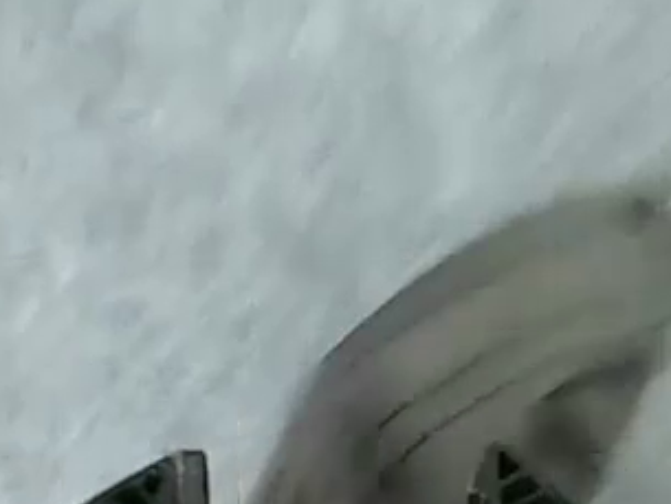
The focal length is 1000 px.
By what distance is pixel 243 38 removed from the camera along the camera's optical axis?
0.198 meters

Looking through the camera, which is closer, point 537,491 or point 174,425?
point 537,491

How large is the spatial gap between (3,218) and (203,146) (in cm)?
4.3

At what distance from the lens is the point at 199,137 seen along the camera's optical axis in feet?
0.658

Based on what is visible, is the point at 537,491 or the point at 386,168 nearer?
the point at 537,491

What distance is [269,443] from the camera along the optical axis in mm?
213

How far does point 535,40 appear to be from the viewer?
208 millimetres

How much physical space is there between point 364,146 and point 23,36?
70mm

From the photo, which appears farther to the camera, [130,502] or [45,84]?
[45,84]

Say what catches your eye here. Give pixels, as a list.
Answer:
- shirt (449, 397)

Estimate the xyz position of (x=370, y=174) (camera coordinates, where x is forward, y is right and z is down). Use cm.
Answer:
(20.7, 0.7, -1.6)

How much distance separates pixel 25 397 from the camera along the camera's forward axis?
204 mm

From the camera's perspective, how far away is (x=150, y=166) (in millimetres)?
200

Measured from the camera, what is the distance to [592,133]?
21.4 cm

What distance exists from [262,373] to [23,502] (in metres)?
0.058

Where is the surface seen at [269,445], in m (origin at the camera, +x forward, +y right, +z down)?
(0.213, -0.014, 0.042)

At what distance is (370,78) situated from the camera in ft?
0.666
